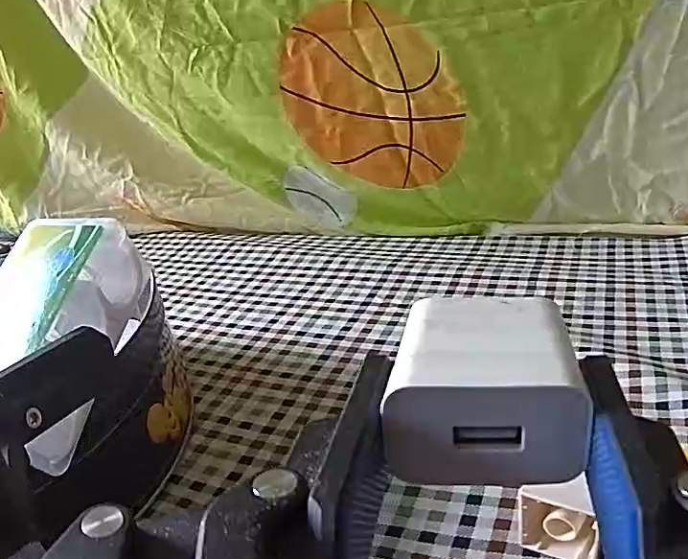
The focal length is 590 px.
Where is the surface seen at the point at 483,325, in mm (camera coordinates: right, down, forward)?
(29, 10, 121)

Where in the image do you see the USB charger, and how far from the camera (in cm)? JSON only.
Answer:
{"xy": [485, 393], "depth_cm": 9.9}

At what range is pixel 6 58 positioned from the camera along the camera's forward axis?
564 mm

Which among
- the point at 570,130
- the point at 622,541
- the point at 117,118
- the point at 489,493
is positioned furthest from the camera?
the point at 117,118

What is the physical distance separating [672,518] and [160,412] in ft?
0.800

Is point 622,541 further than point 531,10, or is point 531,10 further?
point 531,10

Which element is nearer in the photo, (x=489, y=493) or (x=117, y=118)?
(x=489, y=493)

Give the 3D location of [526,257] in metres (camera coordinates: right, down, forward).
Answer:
(0.144, -0.017, 0.450)

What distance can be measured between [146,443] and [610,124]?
0.389m

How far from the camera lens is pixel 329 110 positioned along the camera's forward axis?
1.554ft

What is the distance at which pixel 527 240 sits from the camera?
1.564 ft

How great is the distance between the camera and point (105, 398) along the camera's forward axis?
23.0 centimetres

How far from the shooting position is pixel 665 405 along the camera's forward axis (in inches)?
10.05

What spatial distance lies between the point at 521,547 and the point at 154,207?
0.506 m

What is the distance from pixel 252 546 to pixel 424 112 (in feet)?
1.386

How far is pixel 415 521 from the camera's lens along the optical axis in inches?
8.95

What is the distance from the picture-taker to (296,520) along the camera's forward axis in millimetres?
78

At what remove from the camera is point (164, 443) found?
26.7cm
